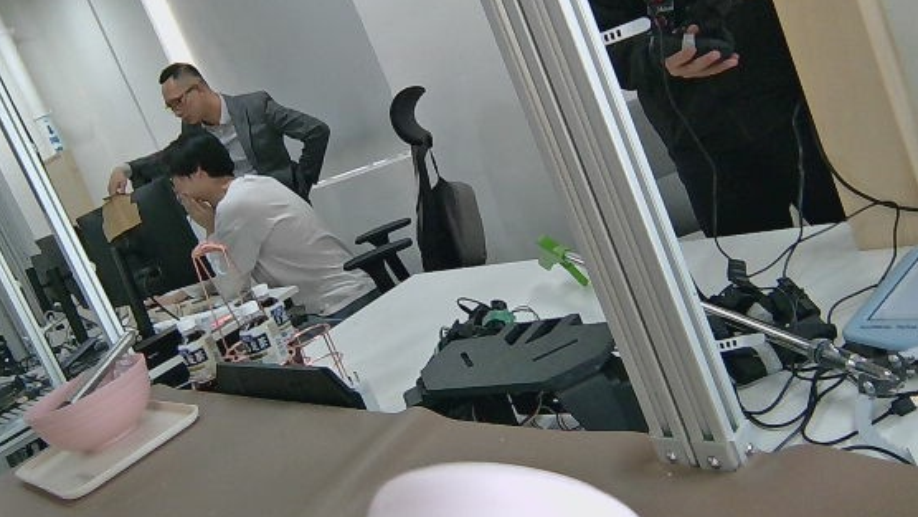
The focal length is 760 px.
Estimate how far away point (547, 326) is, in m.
0.89
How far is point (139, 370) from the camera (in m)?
1.23
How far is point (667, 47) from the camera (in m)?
1.17
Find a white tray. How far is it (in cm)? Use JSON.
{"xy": [65, 473], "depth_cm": 114.9}
